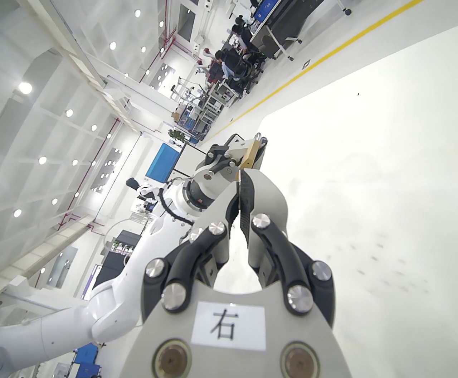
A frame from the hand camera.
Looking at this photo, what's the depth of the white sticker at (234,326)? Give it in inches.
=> About 2.2 in.
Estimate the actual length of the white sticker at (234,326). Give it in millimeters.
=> About 25 mm.
